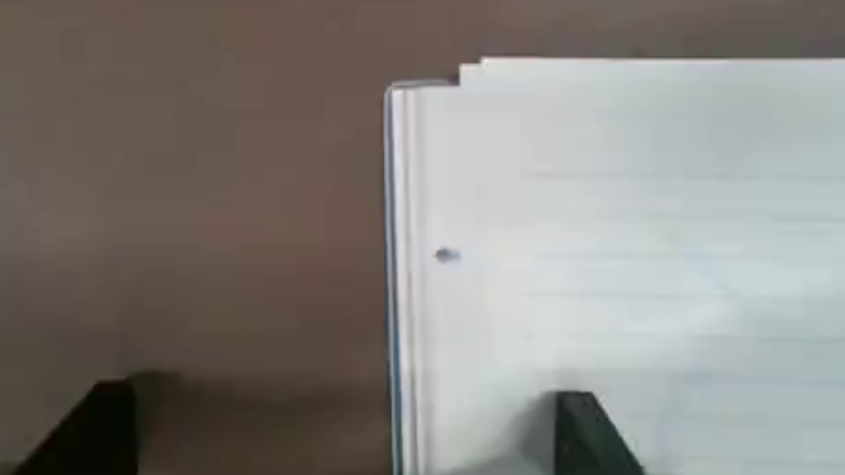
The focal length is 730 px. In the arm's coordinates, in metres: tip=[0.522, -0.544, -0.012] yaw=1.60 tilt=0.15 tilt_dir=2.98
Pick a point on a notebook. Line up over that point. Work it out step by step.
Notebook: at (730, 246)
Spot straight below the gripper: (349, 397)
Offset right in the picture ≈ 0.075 m
Offset up in the picture ≈ 0.033 m
Picture right, in the arm's axes = (cos(yaw), sin(yaw)) = (cos(1.60), sin(1.60)) = (-0.029, 1.000)
Picture up, in the arm's axes = (-sin(yaw), cos(yaw)) = (-1.000, -0.029)
Move = offset right * picture right + offset up * picture up = 0.075 * (-0.029, 1.000) + 0.033 * (-1.000, -0.029) = (-0.035, 0.074) m
New position = tip + move = (0.522, -0.544) + (-0.035, 0.074) = (0.487, -0.470) m
Length of the move = sqrt((-0.035)^2 + 0.074^2) = 0.082 m
Lined up before the move (within 0.02 m)? 0.082 >= 0.02, so no
